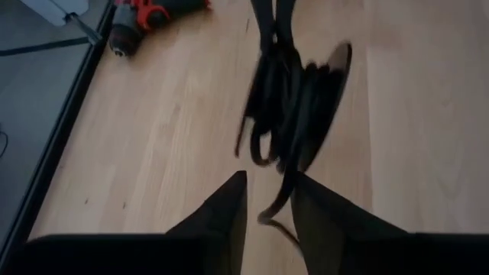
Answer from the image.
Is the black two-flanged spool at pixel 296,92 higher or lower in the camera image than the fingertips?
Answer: higher
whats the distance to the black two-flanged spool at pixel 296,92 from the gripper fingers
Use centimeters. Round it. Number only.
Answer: 4
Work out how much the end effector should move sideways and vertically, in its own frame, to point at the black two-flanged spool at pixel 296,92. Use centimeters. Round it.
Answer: right 1, then up 4
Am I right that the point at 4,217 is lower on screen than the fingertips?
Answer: yes
